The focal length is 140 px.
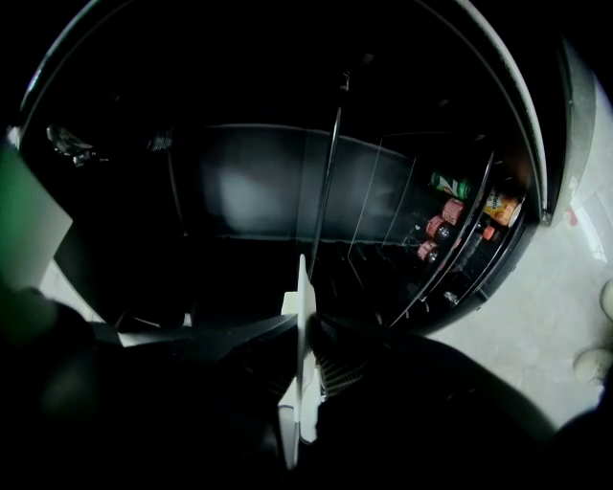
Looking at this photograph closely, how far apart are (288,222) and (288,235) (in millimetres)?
39

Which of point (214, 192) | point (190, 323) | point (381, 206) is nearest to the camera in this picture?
point (190, 323)

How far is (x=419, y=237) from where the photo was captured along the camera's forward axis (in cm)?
40.0

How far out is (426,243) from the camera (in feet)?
1.181

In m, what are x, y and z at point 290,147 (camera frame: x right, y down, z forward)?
(-0.043, -0.207, 0.276)

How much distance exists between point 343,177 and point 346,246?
190 mm

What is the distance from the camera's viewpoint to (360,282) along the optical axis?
1.042ft

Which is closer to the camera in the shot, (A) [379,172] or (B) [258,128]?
(B) [258,128]

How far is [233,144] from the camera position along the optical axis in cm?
25.2

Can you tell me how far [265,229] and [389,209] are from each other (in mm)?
366

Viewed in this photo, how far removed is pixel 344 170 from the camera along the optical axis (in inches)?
12.73

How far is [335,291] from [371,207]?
0.260 metres

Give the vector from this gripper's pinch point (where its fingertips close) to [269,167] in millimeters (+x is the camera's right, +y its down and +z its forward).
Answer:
(-84, -223, 187)

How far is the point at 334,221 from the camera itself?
396 mm

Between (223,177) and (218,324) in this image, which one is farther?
(223,177)

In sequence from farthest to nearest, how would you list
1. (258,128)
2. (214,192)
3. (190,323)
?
(214,192) > (258,128) > (190,323)

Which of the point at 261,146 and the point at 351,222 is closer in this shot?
the point at 261,146

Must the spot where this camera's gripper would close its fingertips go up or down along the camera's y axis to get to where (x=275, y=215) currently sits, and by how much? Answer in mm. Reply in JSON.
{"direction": "up", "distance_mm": 126}

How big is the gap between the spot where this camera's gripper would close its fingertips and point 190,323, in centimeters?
21.1

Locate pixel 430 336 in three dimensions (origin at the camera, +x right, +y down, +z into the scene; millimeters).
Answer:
(239, 184, 210)

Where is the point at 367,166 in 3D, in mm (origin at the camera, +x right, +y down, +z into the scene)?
(142, -197, 324)

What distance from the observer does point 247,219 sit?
0.353m

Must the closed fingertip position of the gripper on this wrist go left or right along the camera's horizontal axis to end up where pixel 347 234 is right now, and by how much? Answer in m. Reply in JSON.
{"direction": "right", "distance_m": 0.117}

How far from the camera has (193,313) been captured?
0.190 m

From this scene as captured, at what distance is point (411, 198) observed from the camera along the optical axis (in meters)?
0.386

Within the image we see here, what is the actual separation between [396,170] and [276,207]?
1.101 feet

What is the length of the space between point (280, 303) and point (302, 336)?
0.166 metres
